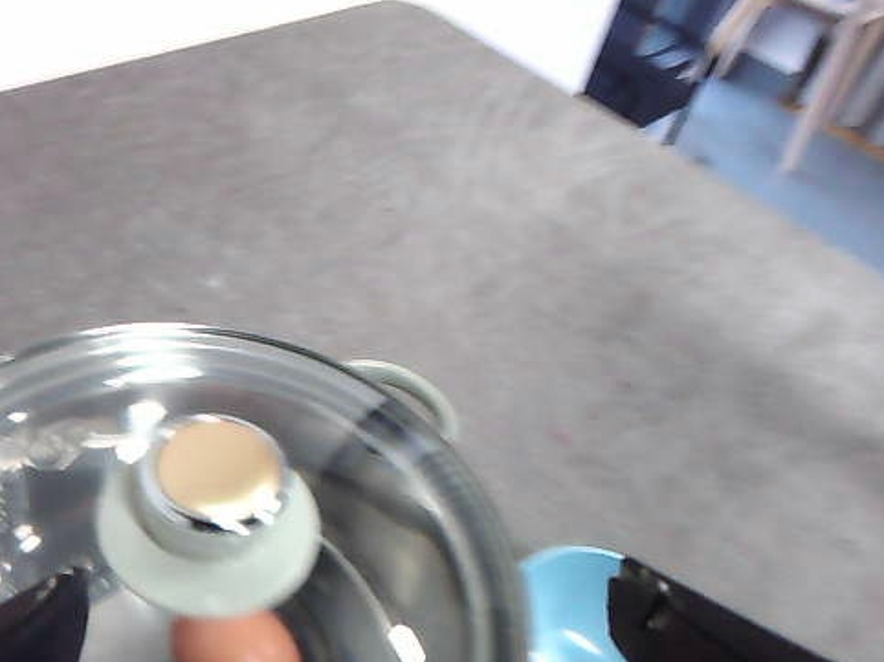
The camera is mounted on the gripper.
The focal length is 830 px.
From the end effector fingertips to the lid at (204, 446) it is 0.14 meters.
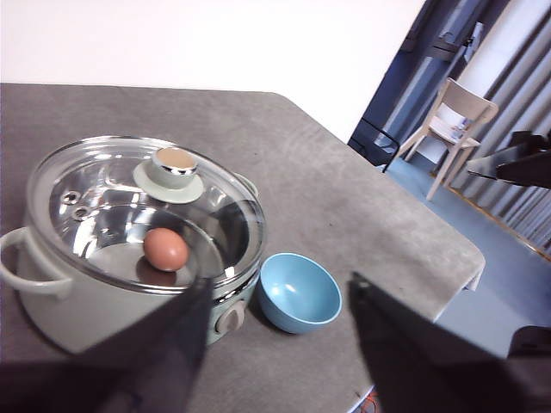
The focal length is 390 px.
From the end effector fingertips to the lid at (90, 212) it is 0.37 meters.
